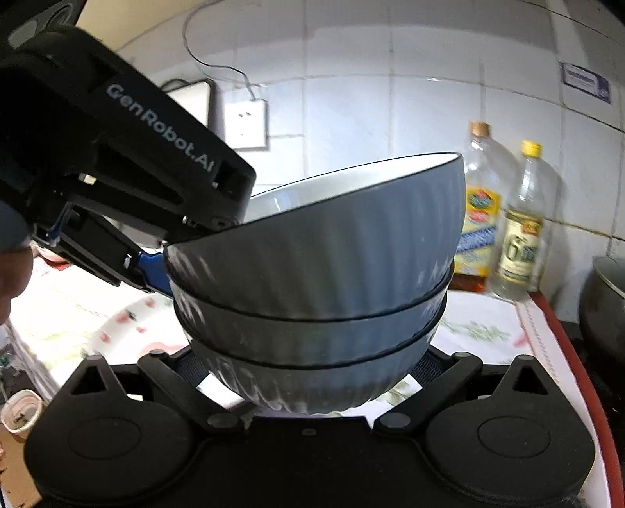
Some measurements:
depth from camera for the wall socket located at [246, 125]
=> 0.503 meters
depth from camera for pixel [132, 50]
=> 0.521 meters
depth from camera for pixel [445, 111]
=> 0.375 meters
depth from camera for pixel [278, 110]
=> 0.476 meters
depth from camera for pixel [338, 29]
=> 0.373 meters
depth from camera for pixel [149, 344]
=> 0.263 meters
